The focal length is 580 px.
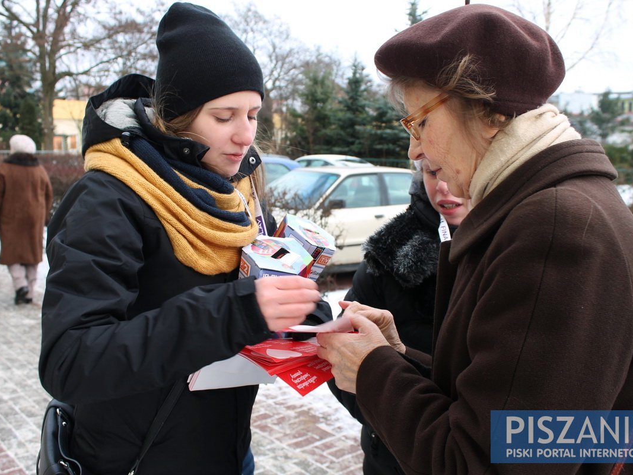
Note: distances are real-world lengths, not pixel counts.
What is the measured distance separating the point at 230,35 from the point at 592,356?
4.66 ft

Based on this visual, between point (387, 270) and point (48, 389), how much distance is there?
4.63 feet

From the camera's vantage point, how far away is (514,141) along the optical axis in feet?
4.42

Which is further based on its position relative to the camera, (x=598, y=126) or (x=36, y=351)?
(x=598, y=126)

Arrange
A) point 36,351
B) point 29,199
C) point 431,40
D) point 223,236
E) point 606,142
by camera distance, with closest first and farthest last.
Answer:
point 431,40 → point 223,236 → point 36,351 → point 29,199 → point 606,142

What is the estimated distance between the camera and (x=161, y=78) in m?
1.82

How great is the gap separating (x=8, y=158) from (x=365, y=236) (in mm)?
4841

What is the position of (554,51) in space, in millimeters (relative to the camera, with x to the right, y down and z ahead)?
(581, -452, 1403)

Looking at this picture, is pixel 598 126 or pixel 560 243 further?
pixel 598 126

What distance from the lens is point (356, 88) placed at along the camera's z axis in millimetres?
21794

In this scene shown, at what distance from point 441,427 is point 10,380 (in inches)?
189

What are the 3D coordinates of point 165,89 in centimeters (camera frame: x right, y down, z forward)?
(-47, -46, 179)

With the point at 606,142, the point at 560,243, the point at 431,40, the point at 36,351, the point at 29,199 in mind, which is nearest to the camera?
the point at 560,243

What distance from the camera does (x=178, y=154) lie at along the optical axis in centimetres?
170

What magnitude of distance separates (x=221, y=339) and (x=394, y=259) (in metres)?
1.19

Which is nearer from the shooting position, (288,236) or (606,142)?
(288,236)

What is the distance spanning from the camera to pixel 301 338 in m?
1.80

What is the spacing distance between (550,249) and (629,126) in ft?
90.4

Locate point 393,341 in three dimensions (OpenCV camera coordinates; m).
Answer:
(0.26, 0.35, 1.94)

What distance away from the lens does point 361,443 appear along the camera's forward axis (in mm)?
2277

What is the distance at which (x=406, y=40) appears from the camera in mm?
1416

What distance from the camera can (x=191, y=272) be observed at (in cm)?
165

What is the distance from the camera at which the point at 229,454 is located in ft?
5.99
